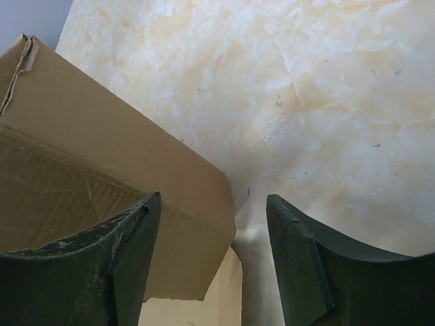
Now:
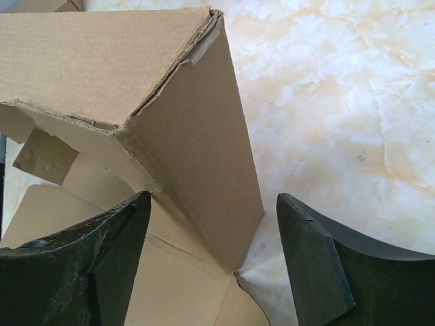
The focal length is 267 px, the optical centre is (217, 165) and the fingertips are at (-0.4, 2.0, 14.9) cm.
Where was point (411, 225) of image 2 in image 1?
[334, 146]
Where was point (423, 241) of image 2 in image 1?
[347, 157]
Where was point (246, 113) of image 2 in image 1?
[184, 107]
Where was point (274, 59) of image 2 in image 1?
[189, 47]
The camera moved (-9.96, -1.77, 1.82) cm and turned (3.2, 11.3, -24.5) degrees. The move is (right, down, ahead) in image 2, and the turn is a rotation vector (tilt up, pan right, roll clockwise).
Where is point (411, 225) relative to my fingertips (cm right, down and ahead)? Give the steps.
In image 1: (334, 146)
Lens distortion: small
With the camera's turn undone = (334, 146) rotated by (-3.2, -11.3, 24.5) degrees = (272, 198)
Disparity in x = 272 - 411 = -139 px
Pixels from centre = 272 - 217 = 55 px
Depth = (focal length × move right - pixels from centre × move ahead) / disparity = (267 × (-9.96) - 55 × 1.82) / (-139) = (-2659.32 - 100.1) / (-139) = -2759.42 / (-139) = 19.9 cm
Right of the camera ≈ 14.7 cm
Down from the camera ≈ 4.5 cm
Offset = (right, down, depth) - fingertips = (14.7, 4.5, 19.9) - (-0.4, 2.0, 14.9) = (15.1, 2.5, 5.0) cm
Would closing now pinch that exact spot? no
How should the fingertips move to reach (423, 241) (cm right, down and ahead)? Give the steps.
In image 1: (347, 157)
Lens distortion: small
With the camera's turn undone = (347, 157) rotated by (-3.2, -11.3, 24.5) degrees = (278, 212)
Disparity in x = 278 - 423 = -145 px
Pixels from centre = 278 - 217 = 61 px
Depth = (focal length × move right - pixels from centre × move ahead) / disparity = (267 × (-9.96) - 61 × 1.82) / (-145) = (-2659.32 - 111.02) / (-145) = -2770.34 / (-145) = 19.1 cm
Right of the camera ≈ 14.9 cm
Down from the camera ≈ 5.5 cm
Offset = (right, down, depth) - fingertips = (14.9, 5.5, 19.1) - (-0.4, 2.0, 14.9) = (15.3, 3.5, 4.2) cm
Would closing now pinch that exact spot? no
